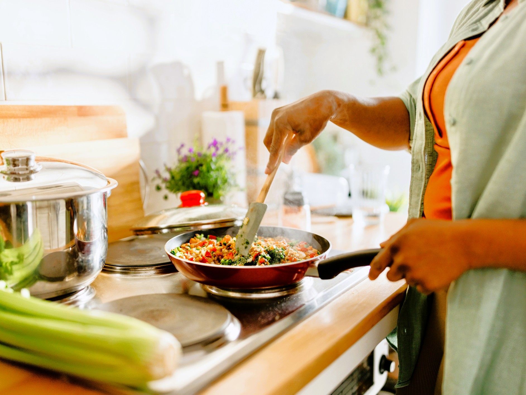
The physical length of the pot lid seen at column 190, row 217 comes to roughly 0.22 metres.
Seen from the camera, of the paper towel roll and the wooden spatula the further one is the paper towel roll.
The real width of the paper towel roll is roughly 0.10 metres.
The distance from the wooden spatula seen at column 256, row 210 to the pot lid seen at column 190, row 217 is 0.20 metres.
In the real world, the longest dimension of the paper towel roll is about 0.22 metres.
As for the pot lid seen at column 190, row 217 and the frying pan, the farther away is the pot lid.
